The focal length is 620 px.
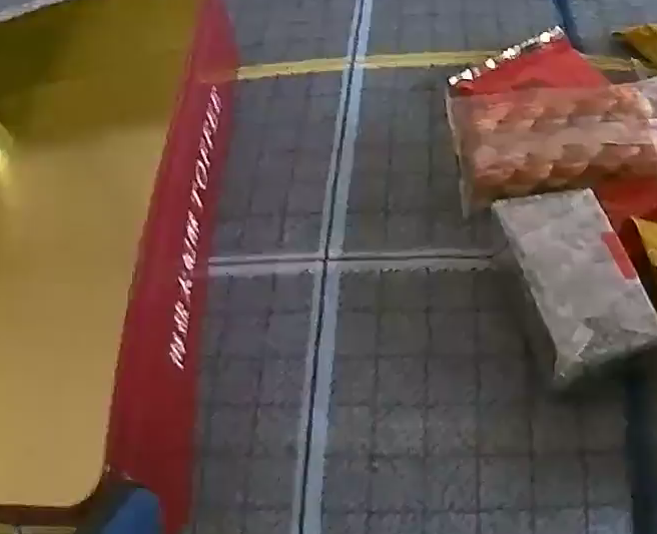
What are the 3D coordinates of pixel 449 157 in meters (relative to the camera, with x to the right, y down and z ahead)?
(0.047, -0.044, 0.240)

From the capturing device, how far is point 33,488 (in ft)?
0.652

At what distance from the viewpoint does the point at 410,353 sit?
0.198m

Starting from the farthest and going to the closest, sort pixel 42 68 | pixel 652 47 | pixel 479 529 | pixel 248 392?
pixel 42 68
pixel 652 47
pixel 248 392
pixel 479 529

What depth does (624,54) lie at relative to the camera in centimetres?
25.9

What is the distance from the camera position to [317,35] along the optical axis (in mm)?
296

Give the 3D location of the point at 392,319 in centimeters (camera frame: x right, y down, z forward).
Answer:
(2.1, 1.7, 20.6)

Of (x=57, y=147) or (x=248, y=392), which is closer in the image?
(x=248, y=392)

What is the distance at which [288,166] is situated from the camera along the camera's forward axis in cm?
25.0

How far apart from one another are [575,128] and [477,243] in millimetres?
55

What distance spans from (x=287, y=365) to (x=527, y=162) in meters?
0.107

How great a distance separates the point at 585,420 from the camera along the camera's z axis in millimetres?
175

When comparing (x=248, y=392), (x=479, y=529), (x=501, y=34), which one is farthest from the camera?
(x=501, y=34)

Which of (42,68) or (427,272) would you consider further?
(42,68)

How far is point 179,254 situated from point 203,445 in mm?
63

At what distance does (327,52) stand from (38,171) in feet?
0.504

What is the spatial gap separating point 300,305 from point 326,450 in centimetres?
5.3

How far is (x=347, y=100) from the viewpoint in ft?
0.874

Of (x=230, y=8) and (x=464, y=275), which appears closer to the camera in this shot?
(x=464, y=275)

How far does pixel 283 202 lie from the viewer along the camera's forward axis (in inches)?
9.46

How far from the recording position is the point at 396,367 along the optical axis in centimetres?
19.7

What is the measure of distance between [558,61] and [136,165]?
0.191 metres

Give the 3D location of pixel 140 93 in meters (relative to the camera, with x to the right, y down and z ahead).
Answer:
(-0.097, -0.088, 0.296)
